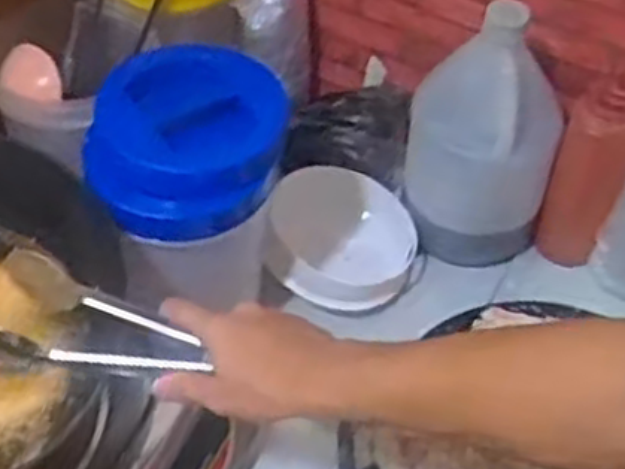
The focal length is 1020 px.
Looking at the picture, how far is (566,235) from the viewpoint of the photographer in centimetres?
102.2

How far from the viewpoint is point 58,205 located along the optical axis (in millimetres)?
852

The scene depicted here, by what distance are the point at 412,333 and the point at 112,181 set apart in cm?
34.4

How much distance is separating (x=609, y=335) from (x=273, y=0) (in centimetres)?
60.4

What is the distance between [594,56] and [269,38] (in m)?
0.327

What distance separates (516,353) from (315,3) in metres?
0.640

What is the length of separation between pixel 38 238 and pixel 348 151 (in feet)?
1.181

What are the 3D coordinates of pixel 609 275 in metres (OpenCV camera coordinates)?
(0.294, 0.041, 1.009)

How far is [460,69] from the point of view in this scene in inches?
35.54

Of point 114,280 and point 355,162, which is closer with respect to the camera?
point 114,280

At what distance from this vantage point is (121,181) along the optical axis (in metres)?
0.826

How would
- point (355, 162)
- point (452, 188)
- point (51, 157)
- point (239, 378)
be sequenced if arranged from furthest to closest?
point (355, 162), point (452, 188), point (51, 157), point (239, 378)

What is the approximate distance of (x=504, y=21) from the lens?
34.30 inches

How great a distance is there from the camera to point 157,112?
84.5 cm

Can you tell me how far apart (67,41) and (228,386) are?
460 mm

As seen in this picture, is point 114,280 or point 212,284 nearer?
point 114,280

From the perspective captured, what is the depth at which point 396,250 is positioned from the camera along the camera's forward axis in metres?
1.046

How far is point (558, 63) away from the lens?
95.8 cm

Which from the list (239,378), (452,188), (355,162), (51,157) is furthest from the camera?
(355,162)

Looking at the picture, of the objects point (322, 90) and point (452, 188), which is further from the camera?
point (322, 90)

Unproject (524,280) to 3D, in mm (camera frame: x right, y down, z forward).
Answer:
(214, 46, 1032)

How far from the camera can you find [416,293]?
3.426 feet

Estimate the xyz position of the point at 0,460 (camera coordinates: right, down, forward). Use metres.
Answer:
(-0.230, 0.167, 0.767)
